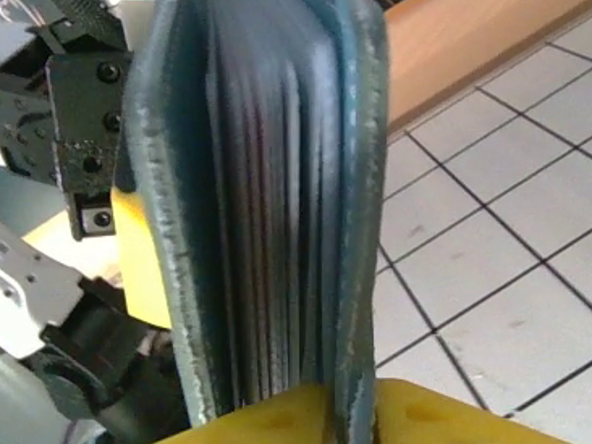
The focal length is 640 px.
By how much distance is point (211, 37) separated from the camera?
0.074m

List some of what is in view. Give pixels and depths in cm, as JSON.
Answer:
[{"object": "card holder", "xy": [262, 108], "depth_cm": 6.6}]

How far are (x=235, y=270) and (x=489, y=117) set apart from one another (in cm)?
65.3

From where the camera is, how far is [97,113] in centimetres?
18.9

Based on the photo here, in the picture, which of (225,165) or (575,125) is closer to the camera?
(225,165)

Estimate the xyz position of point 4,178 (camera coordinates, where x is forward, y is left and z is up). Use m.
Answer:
(0.763, 0.340, 0.052)

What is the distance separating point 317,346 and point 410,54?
0.770m

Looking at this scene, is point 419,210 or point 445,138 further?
point 445,138

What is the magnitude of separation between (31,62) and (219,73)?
0.923 feet

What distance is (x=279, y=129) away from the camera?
0.220ft

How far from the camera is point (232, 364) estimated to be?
0.266 ft

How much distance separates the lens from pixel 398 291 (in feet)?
1.805

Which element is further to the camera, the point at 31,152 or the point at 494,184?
the point at 494,184

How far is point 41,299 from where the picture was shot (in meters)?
0.473

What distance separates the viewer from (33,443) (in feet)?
2.211

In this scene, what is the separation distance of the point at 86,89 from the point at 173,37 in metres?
0.126

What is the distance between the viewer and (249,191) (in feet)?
0.230

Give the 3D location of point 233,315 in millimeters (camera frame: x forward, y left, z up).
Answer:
(78, 7, -11)
